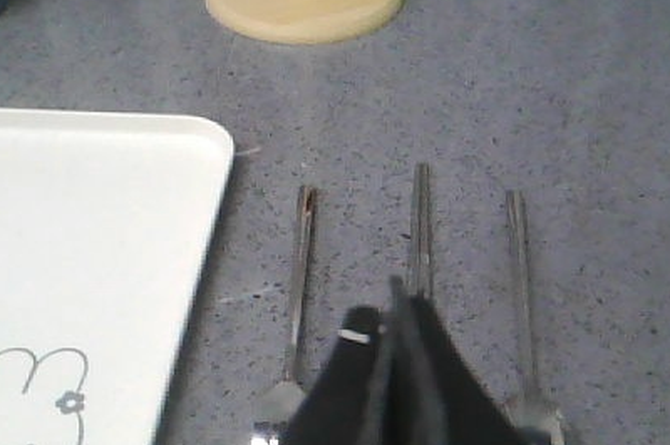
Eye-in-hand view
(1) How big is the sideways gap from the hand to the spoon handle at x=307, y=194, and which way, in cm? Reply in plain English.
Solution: 4.4 cm left, approximately.
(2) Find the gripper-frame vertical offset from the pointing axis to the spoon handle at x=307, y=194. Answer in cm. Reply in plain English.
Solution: Go 11.3 cm down.
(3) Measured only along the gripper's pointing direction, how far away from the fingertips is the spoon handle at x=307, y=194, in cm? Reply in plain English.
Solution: Approximately 31.0 cm.
